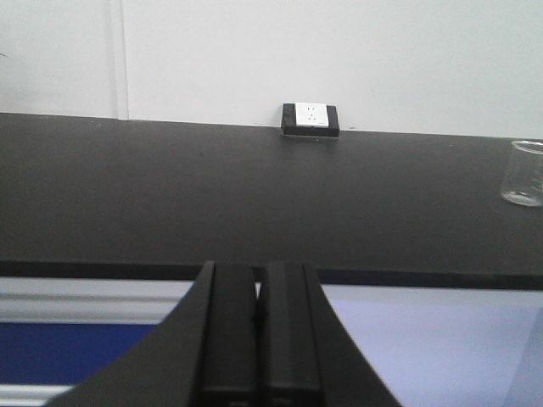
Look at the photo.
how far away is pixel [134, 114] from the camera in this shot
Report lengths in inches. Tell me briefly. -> About 43.8 in.
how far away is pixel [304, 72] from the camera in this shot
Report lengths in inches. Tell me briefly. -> About 43.4 in.
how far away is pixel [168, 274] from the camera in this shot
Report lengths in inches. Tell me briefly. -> About 18.6 in.
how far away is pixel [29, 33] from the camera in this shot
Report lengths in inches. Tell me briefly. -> About 40.7 in.
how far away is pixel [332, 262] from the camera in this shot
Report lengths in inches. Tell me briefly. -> About 18.9 in.
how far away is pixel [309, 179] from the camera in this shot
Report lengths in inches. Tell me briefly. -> About 29.2 in.
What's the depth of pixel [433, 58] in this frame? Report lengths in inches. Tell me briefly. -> Looks like 43.4 in.
